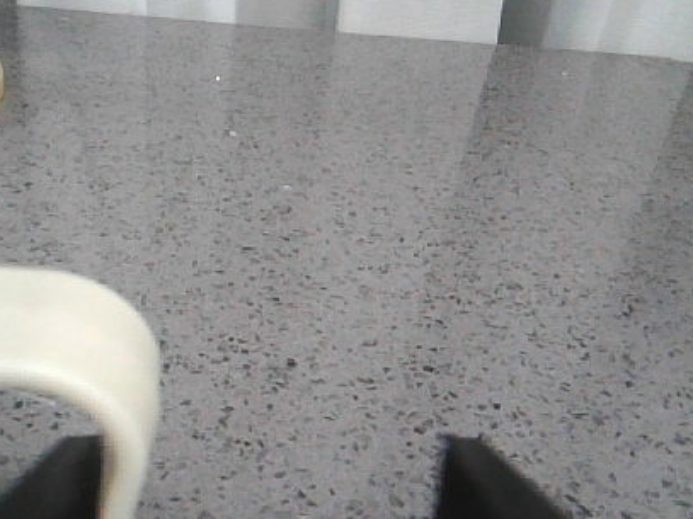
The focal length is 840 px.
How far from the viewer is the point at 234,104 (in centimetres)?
37.7

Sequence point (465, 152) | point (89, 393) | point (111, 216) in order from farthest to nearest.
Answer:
point (465, 152)
point (111, 216)
point (89, 393)

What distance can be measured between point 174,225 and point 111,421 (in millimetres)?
201

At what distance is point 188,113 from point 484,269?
15.6cm

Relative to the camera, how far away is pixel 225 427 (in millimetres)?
196

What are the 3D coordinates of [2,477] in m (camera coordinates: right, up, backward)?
(-0.073, -0.046, -0.172)

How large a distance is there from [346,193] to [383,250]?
43 mm

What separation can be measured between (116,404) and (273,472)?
11.0 centimetres

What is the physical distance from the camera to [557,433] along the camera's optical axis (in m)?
0.213

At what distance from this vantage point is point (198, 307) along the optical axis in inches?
9.33

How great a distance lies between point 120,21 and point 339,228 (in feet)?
0.809

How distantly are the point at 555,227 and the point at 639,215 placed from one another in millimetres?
39

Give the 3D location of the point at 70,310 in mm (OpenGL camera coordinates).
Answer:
(-29, -5, -85)

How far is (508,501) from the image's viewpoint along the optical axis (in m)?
0.095

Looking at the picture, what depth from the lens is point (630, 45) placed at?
20.73 inches

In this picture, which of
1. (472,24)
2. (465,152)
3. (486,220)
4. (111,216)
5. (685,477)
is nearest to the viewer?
(685,477)

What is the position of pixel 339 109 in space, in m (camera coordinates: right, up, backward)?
(-0.003, 0.069, -0.390)

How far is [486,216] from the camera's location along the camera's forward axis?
313mm

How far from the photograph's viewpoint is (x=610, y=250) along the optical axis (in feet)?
0.991

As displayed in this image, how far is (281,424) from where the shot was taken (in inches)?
7.86

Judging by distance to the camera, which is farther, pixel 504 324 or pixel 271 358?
pixel 504 324

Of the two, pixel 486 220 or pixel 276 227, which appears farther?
pixel 486 220

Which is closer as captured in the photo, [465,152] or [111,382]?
[111,382]
